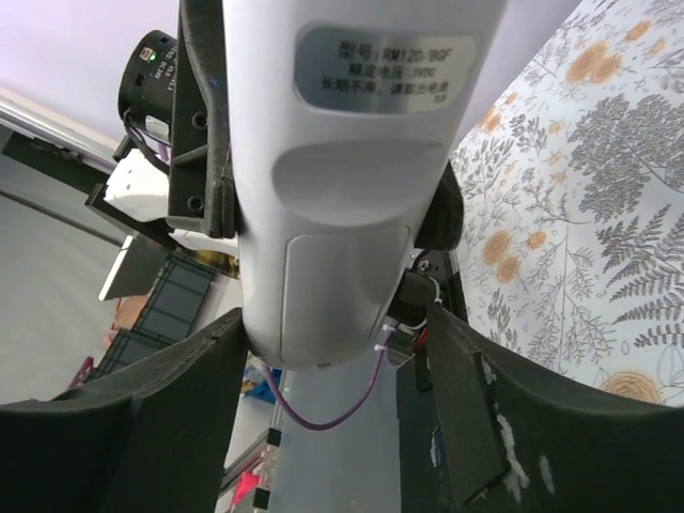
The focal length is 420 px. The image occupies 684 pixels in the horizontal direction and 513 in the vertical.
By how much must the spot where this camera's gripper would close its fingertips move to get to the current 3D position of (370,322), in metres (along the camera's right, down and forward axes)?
(0.009, -0.002, -0.033)

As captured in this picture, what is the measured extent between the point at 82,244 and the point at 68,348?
0.663 m

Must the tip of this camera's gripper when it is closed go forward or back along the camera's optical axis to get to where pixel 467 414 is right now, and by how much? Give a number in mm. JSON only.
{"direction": "back", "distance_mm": 53}

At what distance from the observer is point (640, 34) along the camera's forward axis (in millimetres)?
388

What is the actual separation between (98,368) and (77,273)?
65.5 centimetres

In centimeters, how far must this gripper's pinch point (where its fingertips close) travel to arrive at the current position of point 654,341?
22.4

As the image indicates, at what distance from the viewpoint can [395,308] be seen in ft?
1.530

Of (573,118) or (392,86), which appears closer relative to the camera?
(392,86)

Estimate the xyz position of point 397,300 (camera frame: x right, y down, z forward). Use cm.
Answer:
(6.0, 4.3, 46.1)

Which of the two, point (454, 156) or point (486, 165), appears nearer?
point (486, 165)

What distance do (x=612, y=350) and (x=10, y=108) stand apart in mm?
878

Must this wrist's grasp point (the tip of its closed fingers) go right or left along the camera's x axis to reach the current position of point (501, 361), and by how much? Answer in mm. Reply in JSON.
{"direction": "right", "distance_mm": 37}

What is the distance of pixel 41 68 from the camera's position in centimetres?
64.7

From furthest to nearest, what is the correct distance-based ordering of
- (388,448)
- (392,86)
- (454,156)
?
(454,156) → (388,448) → (392,86)

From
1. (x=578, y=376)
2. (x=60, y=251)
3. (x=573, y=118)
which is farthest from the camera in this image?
(x=60, y=251)

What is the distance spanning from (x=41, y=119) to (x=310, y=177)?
32.28 inches

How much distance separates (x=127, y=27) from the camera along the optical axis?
583mm

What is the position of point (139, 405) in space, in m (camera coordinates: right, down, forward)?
(-0.032, 0.023, 0.066)

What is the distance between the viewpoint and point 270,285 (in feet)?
0.329

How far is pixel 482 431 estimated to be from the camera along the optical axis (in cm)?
8.6

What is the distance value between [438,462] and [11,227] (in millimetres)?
3019

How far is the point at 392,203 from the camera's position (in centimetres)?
8.3

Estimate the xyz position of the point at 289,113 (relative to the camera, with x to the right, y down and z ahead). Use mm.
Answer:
(-8, -23, 66)

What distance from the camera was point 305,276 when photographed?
0.095 meters

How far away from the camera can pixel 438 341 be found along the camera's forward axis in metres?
0.125

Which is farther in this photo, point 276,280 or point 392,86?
point 276,280

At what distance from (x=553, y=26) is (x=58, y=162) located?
837 mm
